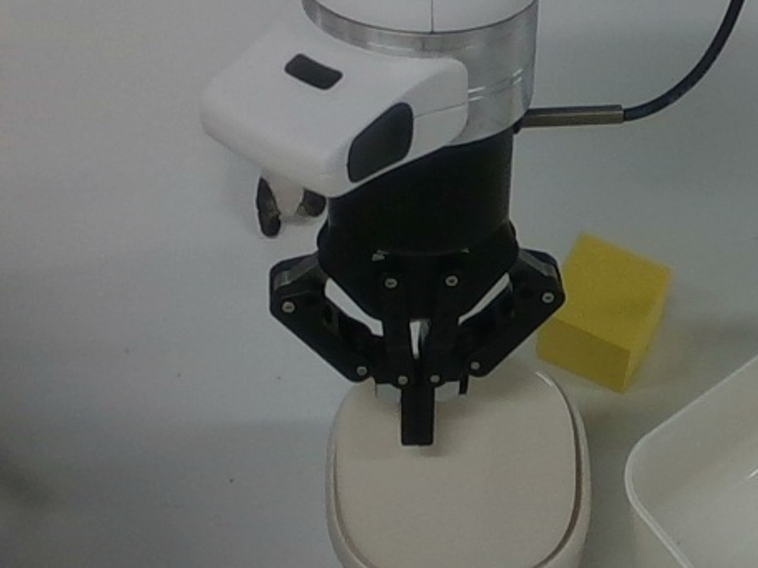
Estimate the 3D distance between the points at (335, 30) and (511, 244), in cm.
13.3
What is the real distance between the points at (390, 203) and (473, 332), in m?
0.114
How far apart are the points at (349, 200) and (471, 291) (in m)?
0.078
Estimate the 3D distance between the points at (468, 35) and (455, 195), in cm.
7.2
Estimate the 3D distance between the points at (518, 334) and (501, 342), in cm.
0.8
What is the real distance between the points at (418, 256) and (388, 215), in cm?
2.2
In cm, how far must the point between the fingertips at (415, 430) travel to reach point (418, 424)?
0.9
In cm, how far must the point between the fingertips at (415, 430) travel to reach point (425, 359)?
5.6
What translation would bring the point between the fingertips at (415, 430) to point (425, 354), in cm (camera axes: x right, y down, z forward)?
0.9, -3.6, -4.5
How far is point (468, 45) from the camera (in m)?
0.519
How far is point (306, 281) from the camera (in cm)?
62.3
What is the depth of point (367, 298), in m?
0.624
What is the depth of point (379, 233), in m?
0.576
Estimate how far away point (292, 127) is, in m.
0.502
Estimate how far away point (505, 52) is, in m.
0.532
